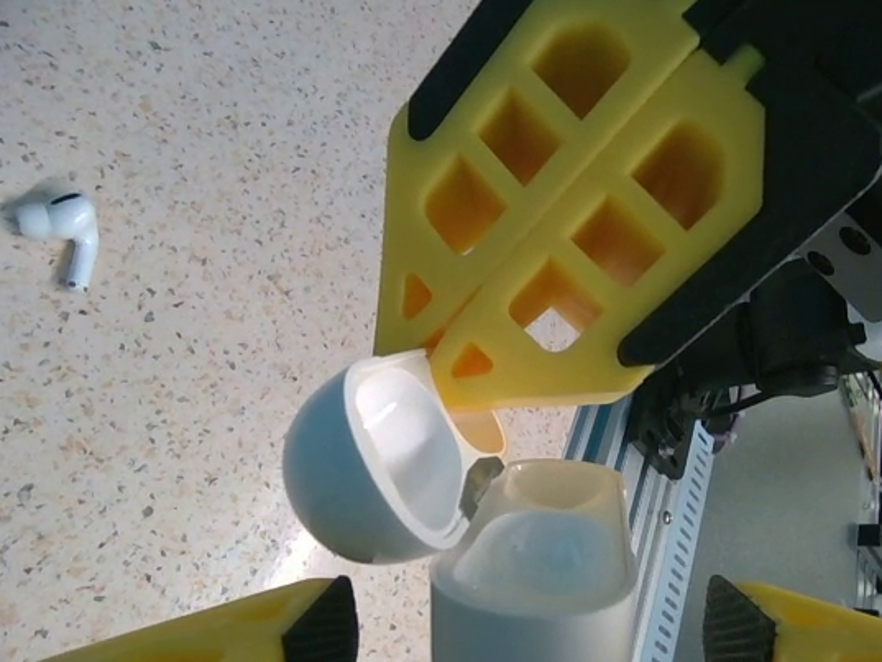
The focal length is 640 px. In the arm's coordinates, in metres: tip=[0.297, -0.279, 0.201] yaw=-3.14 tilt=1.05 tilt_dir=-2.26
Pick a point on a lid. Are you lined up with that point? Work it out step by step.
Lid: pixel (378, 462)
Spot straight below the gripper: (127, 573)
Error right in the image ≈ -0.031 m, ignoring height (the point only appears right of the landing spot because of the viewpoint)
Error up in the image ≈ 0.018 m
Image right, in the arm's axes = (cos(yaw), sin(yaw)) = (cos(-3.14), sin(-3.14)) = (-1.000, -0.002)
Image up, in the arm's axes = (-sin(yaw), cos(yaw)) = (0.002, -1.000)
Move = error right × image right + error up × image up = -0.031 × (-1.000, -0.002) + 0.018 × (0.002, -1.000) = (0.031, -0.018) m
Target = tip + move = (0.297, -0.279) + (0.031, -0.018) = (0.328, -0.297) m
Distance to move = √(0.031² + (-0.018)²) = 0.036 m
Lined up (within 0.02 m)? 0.036 ≥ 0.02, so no
